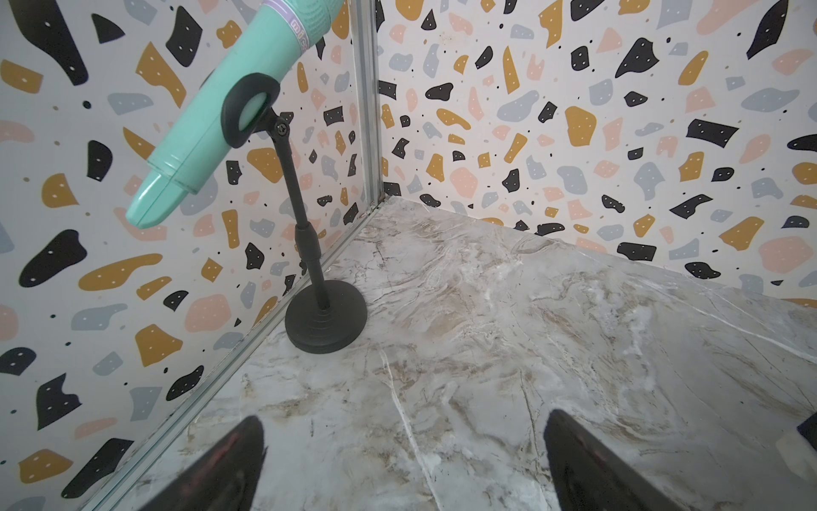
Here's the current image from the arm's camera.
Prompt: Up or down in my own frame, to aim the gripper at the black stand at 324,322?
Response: Move down.

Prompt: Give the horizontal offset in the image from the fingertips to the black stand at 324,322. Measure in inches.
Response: For the black stand at 324,322: 4.2 inches left.

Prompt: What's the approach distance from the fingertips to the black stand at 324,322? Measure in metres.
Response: 0.250 metres or so.

